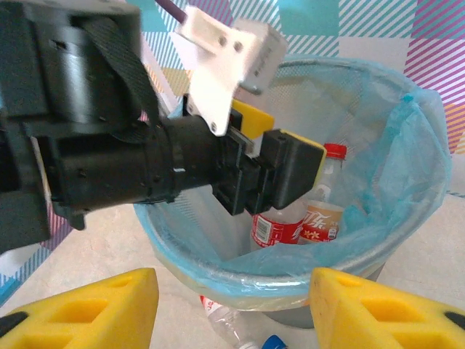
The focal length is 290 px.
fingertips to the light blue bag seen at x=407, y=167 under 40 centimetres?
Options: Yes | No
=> Yes
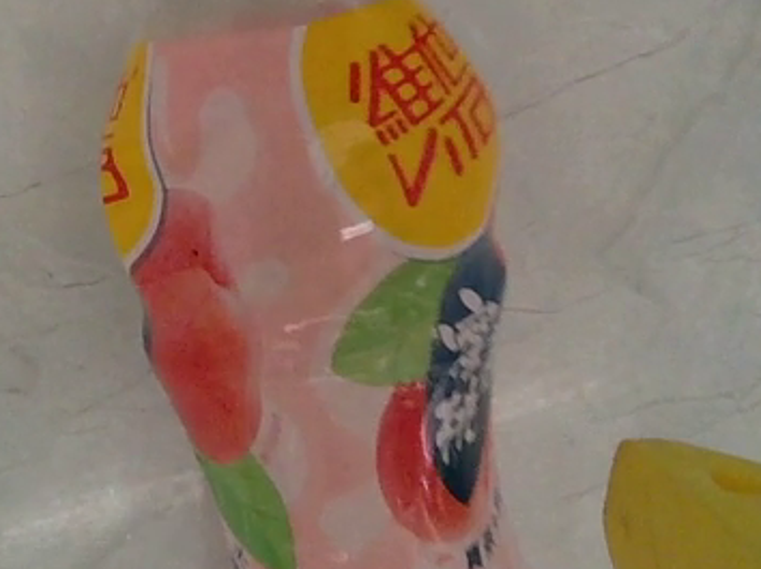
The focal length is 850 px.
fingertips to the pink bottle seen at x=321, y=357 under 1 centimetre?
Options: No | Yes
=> No
